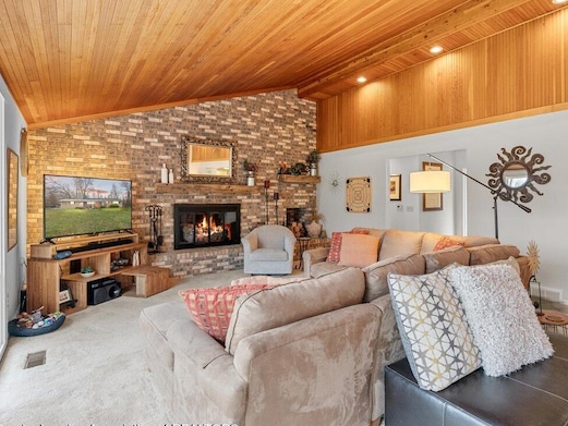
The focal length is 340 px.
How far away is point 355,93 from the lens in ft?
21.8

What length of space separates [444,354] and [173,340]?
1273 millimetres

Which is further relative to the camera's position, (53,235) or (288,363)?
(53,235)

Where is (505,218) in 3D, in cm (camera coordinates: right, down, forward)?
(310, 8, 451)

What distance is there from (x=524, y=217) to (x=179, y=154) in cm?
530

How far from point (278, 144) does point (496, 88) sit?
393 centimetres

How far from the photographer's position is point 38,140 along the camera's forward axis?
4.65 metres

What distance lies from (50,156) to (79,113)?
681mm

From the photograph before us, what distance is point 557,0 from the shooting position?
12.1 feet

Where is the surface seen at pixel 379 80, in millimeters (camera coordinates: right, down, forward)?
(1791, -2465, 6174)

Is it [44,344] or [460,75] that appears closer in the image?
[44,344]

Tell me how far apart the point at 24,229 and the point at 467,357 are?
4870 mm

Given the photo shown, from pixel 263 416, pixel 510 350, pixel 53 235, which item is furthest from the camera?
pixel 53 235

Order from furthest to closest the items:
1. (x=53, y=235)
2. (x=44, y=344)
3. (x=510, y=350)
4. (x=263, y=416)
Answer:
(x=53, y=235) → (x=44, y=344) → (x=510, y=350) → (x=263, y=416)

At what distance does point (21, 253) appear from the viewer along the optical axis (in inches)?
161

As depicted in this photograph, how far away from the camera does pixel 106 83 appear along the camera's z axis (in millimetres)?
3581

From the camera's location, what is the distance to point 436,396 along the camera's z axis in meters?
1.41

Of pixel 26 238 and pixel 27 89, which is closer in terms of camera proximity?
pixel 27 89

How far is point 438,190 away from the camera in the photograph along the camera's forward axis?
365 centimetres

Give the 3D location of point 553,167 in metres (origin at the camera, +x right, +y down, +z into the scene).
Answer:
(3.40, -0.58, 4.03)

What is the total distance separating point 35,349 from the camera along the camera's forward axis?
2955 mm

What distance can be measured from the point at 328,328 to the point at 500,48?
16.4 ft

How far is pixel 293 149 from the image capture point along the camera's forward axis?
284 inches
